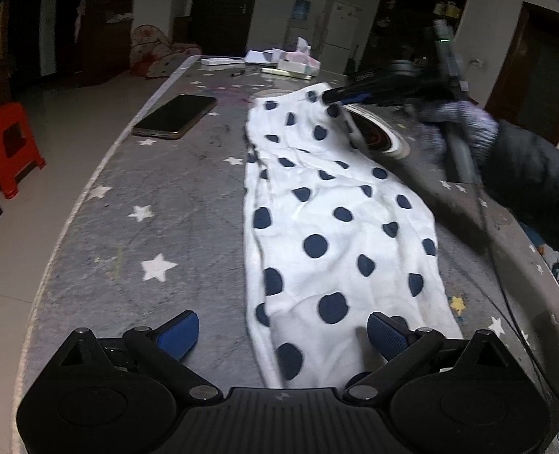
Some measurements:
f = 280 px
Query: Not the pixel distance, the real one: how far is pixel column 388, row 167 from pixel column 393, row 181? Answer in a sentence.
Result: Pixel column 388, row 167 and pixel column 393, row 181 sit about 8.5 centimetres from each other.
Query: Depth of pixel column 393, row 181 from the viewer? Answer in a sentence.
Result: The distance between the lens and pixel column 393, row 181 is 31.3 centimetres.
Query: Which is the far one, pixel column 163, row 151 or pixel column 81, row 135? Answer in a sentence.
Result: When pixel column 163, row 151 and pixel column 81, row 135 are compared by camera distance, the farther is pixel column 81, row 135.
